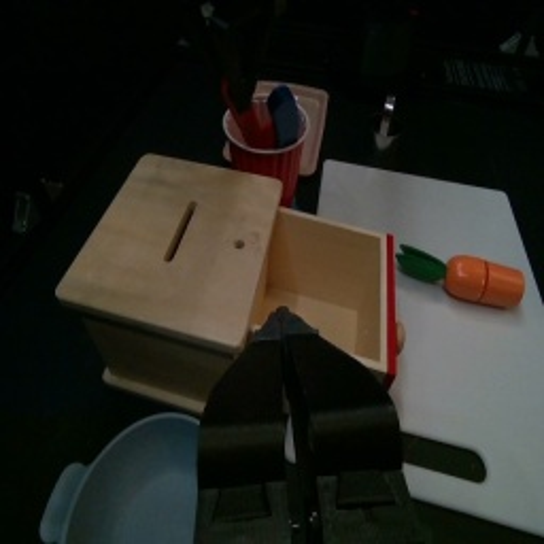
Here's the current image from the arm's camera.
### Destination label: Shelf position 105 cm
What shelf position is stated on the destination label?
105 cm

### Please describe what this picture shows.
A black gripper is positioned above a dark surface that holds a wooden box with an open drawer, a blue dish, a red cup containing utensils, and a white board with a toy carrot on it.

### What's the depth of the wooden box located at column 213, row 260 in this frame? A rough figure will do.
269 millimeters.

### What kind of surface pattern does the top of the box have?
The top of the box has a light, natural wood grain.

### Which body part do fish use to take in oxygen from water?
Most fish use their gills to take in oxygen from water.

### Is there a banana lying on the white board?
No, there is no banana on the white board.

